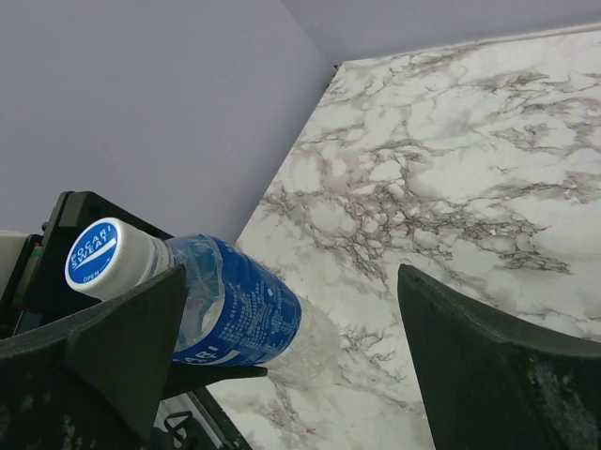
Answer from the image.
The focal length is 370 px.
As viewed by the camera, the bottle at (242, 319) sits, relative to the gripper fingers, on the left.
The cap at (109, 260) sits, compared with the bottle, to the left in the photo.
